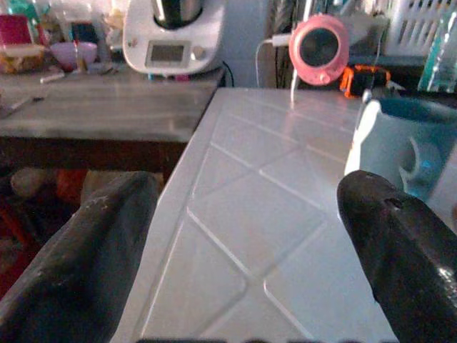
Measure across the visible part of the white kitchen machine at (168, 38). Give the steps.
Actual size ~ 27.2 cm
Opposite edges: (123, 38), (221, 38)
Size in the image = 221 - 123 = 98 px
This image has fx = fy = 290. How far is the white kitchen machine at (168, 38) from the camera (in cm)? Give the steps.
Distance = focal length * actual size / size in the image = 290 * 27.2 / 98 = 80.5 cm
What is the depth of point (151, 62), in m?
0.766
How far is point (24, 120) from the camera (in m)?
0.486
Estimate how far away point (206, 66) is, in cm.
77.5
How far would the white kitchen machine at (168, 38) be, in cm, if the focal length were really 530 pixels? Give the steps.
Distance = focal length * actual size / size in the image = 530 * 27.2 / 98 = 147.1 cm
